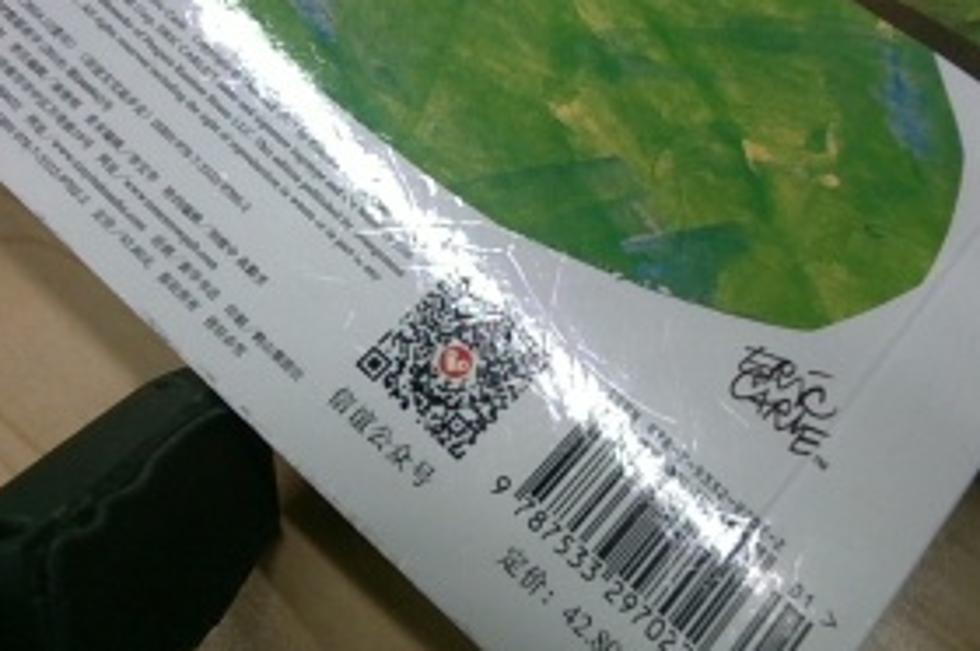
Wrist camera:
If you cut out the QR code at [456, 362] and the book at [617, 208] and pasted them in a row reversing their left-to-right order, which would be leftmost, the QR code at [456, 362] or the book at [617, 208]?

The book

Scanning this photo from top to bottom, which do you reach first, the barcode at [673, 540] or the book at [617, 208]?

The book

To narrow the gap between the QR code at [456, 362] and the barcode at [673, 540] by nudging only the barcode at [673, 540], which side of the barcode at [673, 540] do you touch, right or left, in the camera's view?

Right

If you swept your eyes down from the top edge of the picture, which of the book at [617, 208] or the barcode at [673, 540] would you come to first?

The book

